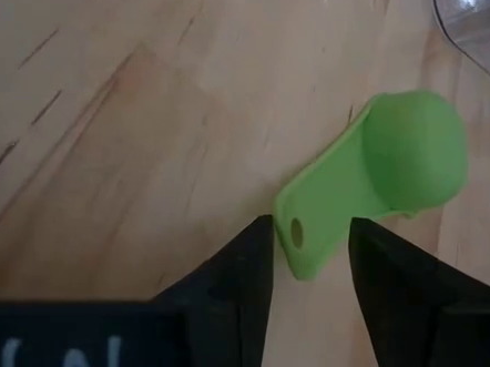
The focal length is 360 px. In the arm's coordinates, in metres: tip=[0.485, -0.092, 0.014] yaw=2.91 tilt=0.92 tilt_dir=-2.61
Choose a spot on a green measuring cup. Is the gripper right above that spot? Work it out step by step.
Green measuring cup: at (389, 171)
Going straight down, the gripper lands at: (284, 235)
Offset right in the picture ≈ 0.050 m
Offset up in the picture ≈ 0.028 m
Picture right, in the arm's axes = (cos(yaw), sin(yaw)) = (cos(2.91), sin(2.91)) = (-0.973, 0.230)
Picture up, in the arm's axes = (-sin(yaw), cos(yaw)) = (-0.230, -0.973)
Move = offset right * picture right + offset up * picture up = 0.050 * (-0.973, 0.230) + 0.028 * (-0.230, -0.973) = (-0.055, -0.016) m
New position = tip + move = (0.485, -0.092) + (-0.055, -0.016) = (0.430, -0.108) m
Length of the move = sqrt((-0.055)^2 + (-0.016)^2) = 0.057 m
Lined up (within 0.02 m)? 0.057 >= 0.02, so no
